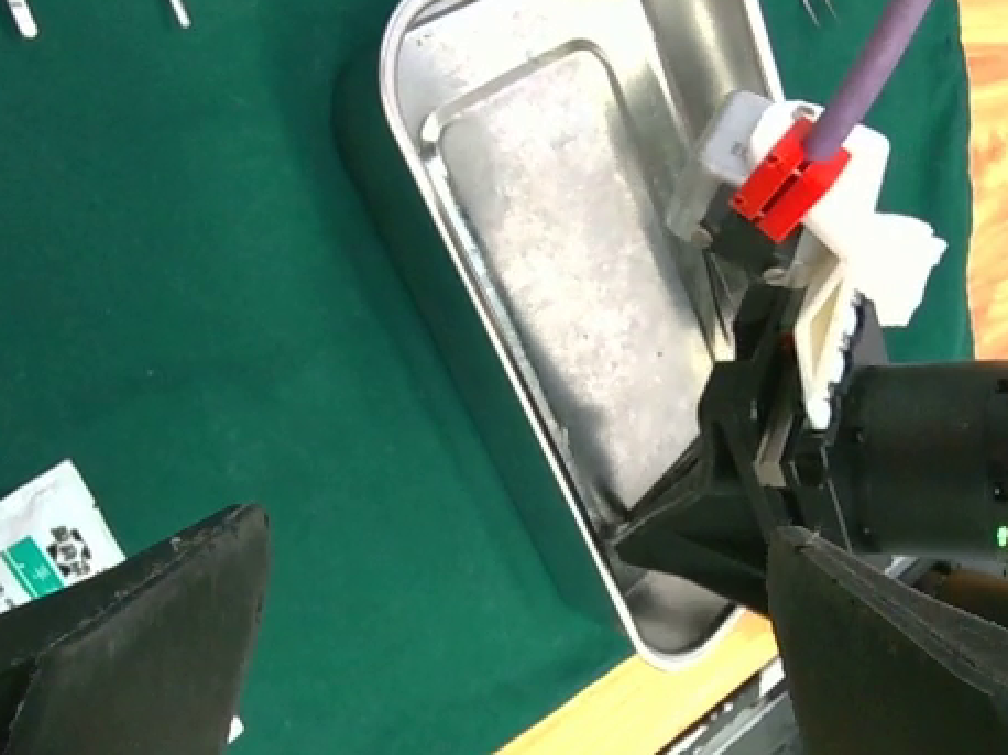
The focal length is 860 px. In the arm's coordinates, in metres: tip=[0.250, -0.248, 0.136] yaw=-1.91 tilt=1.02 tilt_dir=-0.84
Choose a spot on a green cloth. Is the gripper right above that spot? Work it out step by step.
Green cloth: pixel (91, 243)
Going straight down, the gripper lands at: (252, 476)
Offset right in the image ≈ -0.044 m
Offset up in the image ≈ 0.061 m
Image right, in the arm's axes = (cos(yaw), sin(yaw)) = (cos(-1.91), sin(-1.91)) = (-0.333, -0.943)
Image up, in the arm's axes = (-sin(yaw), cos(yaw)) = (0.943, -0.333)
Move = offset right * image right + offset up * image up = -0.044 * (-0.333, -0.943) + 0.061 * (0.943, -0.333) = (0.072, 0.021) m
New position = tip + move = (0.250, -0.248) + (0.072, 0.021) = (0.322, -0.227) m
Length of the move = sqrt(0.072^2 + 0.021^2) = 0.075 m
Lined up (within 0.02 m)? 0.075 >= 0.02, so no
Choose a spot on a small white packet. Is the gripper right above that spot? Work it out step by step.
Small white packet: pixel (42, 540)
Going straight down, the gripper lands at: (252, 476)
Offset right in the image ≈ -0.054 m
Offset up in the image ≈ -0.014 m
Image right, in the arm's axes = (cos(yaw), sin(yaw)) = (cos(-1.91), sin(-1.91)) = (-0.333, -0.943)
Image up, in the arm's axes = (-sin(yaw), cos(yaw)) = (0.943, -0.333)
Move = offset right * image right + offset up * image up = -0.054 * (-0.333, -0.943) + (-0.014) * (0.943, -0.333) = (0.005, 0.056) m
New position = tip + move = (0.250, -0.248) + (0.005, 0.056) = (0.255, -0.192) m
Length of the move = sqrt(0.005^2 + 0.056^2) = 0.056 m
Lined up (within 0.02 m)? 0.056 >= 0.02, so no
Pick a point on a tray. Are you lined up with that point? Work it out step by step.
Tray: pixel (555, 73)
Going straight down, the gripper lands at: (252, 476)
Offset right in the image ≈ 0.106 m
Offset up in the image ≈ 0.140 m
Image right, in the arm's axes = (cos(yaw), sin(yaw)) = (cos(-1.91), sin(-1.91)) = (-0.333, -0.943)
Image up, in the arm's axes = (-sin(yaw), cos(yaw)) = (0.943, -0.333)
Move = offset right * image right + offset up * image up = 0.106 * (-0.333, -0.943) + 0.140 * (0.943, -0.333) = (0.097, -0.147) m
New position = tip + move = (0.250, -0.248) + (0.097, -0.147) = (0.347, -0.395) m
Length of the move = sqrt(0.097^2 + (-0.147)^2) = 0.176 m
Lined up (within 0.02 m)? 0.176 >= 0.02, so no
